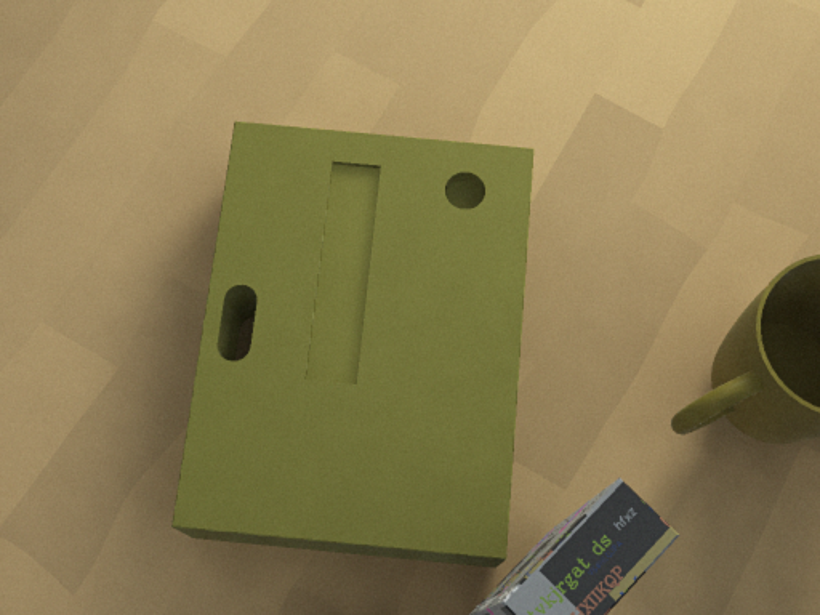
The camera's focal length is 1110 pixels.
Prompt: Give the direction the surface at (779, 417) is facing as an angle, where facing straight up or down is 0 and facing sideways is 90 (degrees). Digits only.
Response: 88

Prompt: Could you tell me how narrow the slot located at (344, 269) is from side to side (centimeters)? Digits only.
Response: 2.4

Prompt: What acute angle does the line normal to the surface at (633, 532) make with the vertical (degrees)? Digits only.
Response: 0

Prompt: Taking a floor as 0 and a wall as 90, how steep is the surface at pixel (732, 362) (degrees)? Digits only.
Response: 87

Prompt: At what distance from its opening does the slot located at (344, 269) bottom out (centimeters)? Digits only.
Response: 0.3

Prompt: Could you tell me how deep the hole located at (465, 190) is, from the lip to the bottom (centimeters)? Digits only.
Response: 1.0

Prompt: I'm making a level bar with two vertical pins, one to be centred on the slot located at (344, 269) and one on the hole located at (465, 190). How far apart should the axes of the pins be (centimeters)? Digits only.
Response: 7.0

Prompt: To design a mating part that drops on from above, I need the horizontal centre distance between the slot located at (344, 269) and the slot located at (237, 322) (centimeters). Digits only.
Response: 5.5

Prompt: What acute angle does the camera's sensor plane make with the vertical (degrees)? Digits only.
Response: 73

